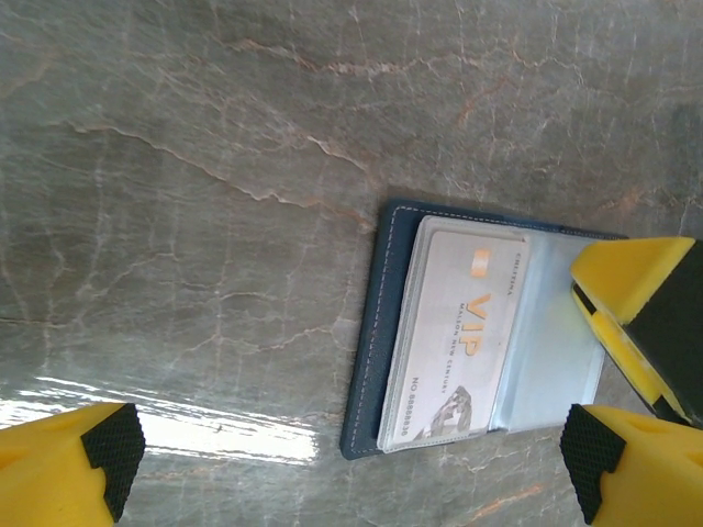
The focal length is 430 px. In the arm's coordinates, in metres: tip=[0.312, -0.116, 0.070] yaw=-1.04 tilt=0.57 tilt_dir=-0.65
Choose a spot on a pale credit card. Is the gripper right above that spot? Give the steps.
Pale credit card: at (472, 280)
Going straight down, the gripper lands at: (260, 332)
Error right in the picture ≈ 0.083 m
Error up in the picture ≈ 0.008 m
Picture right, in the arm's axes = (cos(yaw), sin(yaw)) = (cos(-1.04), sin(-1.04)) = (0.506, -0.862)
Picture up, in the arm's axes = (-sin(yaw), cos(yaw)) = (0.862, 0.506)
Move = error right × picture right + error up × picture up = 0.083 × (0.506, -0.862) + 0.008 × (0.862, 0.506) = (0.049, -0.067) m
Target = tip + move = (0.312, -0.116) + (0.049, -0.067) = (0.361, -0.183) m
Distance to move = √(0.049² + (-0.067)²) = 0.083 m
Lined up (within 0.02 m)? 0.083 ≥ 0.02, so no
